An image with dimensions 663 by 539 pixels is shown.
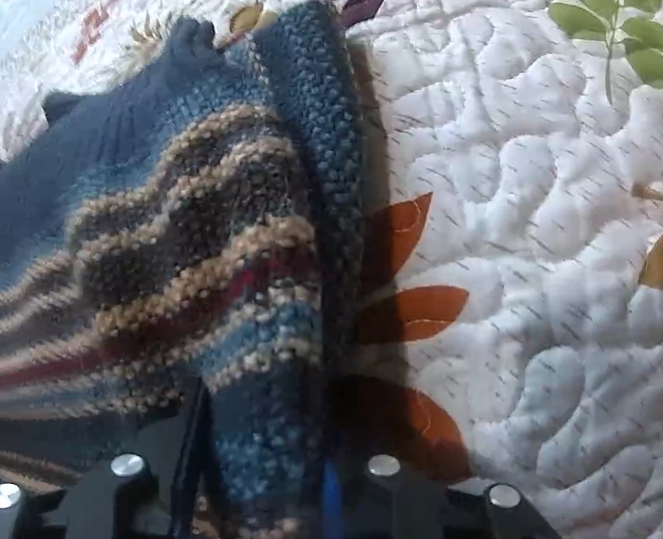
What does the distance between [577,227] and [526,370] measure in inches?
1.73

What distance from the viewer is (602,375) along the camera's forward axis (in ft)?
0.312

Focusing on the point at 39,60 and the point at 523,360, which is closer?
the point at 523,360

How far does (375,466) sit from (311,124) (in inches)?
3.86

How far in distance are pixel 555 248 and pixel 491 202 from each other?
24 millimetres

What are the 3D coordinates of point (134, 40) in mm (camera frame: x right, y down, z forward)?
(-135, -172, 240)

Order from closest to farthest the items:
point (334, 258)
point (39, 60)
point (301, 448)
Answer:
point (301, 448)
point (334, 258)
point (39, 60)

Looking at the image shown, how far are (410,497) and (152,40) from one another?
286mm

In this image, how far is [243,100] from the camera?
0.121 metres

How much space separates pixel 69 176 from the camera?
0.497ft

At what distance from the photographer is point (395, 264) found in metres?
0.125

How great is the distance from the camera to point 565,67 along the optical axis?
11.6cm

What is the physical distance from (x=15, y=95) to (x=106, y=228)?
1.364ft

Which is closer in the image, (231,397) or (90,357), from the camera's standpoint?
(231,397)

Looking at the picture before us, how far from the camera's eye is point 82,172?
14.5 centimetres

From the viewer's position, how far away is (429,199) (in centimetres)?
12.6

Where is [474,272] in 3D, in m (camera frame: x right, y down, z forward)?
(0.042, 0.001, 0.116)

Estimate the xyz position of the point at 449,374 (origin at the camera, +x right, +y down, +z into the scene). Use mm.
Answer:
(35, 29, 113)

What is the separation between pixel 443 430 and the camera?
4.30 inches

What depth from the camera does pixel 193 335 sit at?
0.111 metres

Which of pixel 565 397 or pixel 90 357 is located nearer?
pixel 565 397

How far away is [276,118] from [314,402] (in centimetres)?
8.3

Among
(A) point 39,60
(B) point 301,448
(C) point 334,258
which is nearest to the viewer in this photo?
(B) point 301,448
